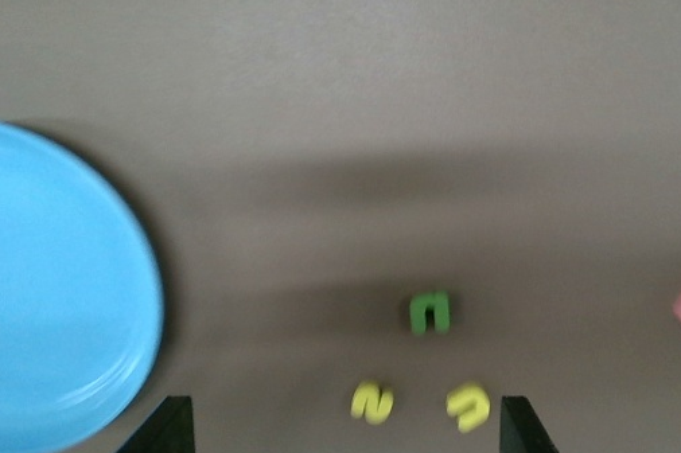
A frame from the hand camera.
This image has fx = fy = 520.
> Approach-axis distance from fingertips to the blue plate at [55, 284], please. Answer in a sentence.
Projected onto the approach axis, the distance from the fingertips to the blue plate comes to 14.0 cm.
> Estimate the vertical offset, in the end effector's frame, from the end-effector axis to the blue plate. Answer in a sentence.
Viewed through the wrist-mounted camera, the blue plate is displaced vertically from the gripper's boresight by 0.6 cm up.
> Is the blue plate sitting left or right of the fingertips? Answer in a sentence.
From the hand's current position, the blue plate is to the left.
